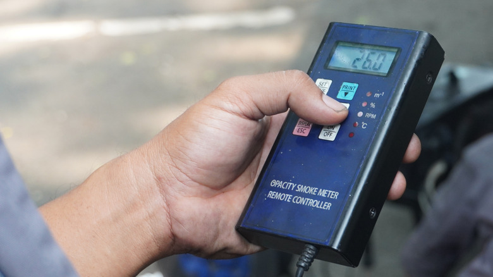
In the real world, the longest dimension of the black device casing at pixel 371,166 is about 0.139 m.
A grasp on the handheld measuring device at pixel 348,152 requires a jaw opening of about 0.068 m.
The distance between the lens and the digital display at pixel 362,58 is 0.522 m.
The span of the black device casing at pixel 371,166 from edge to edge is 0.068 m.
